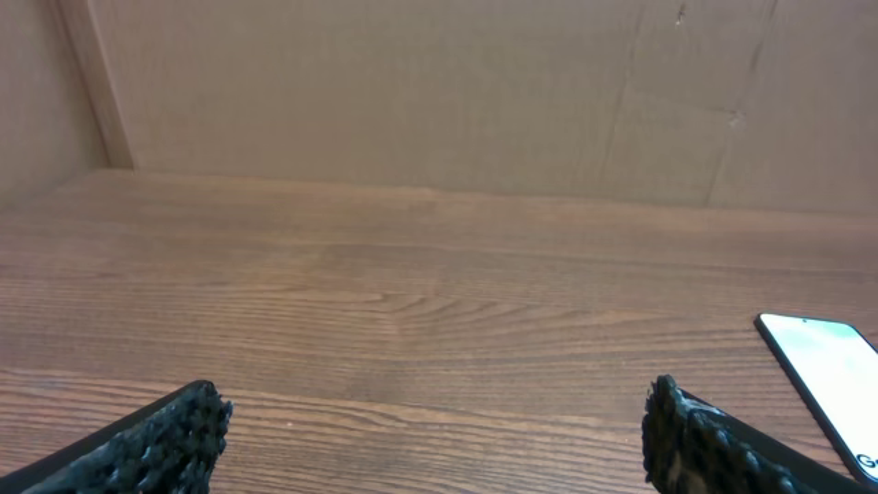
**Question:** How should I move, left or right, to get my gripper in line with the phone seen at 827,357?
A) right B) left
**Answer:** A

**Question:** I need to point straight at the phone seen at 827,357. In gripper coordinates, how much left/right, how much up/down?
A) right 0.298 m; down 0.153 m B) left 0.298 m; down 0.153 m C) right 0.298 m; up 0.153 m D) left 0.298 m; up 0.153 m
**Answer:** A

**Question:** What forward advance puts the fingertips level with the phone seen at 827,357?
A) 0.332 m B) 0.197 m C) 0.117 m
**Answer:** B

